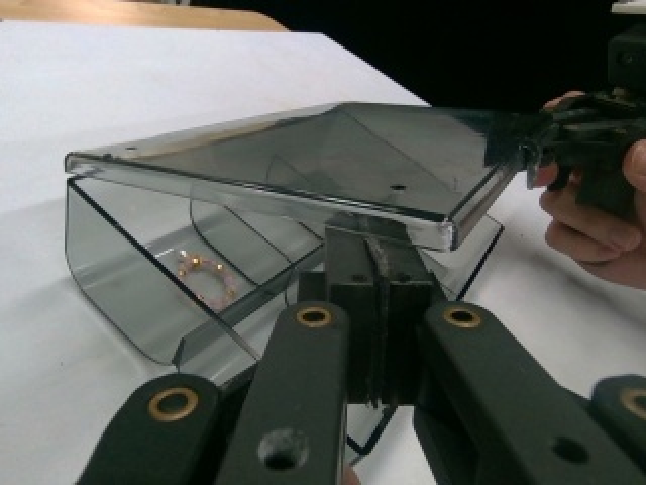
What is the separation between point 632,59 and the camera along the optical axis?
0.801 feet

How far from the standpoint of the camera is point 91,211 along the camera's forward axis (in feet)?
0.448

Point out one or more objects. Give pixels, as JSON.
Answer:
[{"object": "small beaded bracelet", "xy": [202, 275]}]

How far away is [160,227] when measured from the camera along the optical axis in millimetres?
198

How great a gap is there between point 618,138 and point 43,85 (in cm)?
32.3

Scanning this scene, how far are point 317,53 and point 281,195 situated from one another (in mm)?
456

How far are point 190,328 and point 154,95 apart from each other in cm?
21.5

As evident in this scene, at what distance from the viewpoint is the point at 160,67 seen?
0.326 m

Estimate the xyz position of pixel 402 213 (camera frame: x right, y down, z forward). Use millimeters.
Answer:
(17, -6, 96)

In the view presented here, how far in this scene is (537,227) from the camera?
0.396m

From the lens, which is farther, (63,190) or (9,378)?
(63,190)

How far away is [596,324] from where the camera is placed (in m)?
0.310

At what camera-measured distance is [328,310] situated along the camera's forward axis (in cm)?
7.4

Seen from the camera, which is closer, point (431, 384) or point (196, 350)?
point (431, 384)

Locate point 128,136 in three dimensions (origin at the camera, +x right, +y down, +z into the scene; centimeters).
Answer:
(-11.1, -6.0, 24.7)

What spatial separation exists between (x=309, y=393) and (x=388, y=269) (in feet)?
0.115

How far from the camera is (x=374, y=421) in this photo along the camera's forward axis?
104mm

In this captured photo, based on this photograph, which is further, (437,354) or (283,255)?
(283,255)
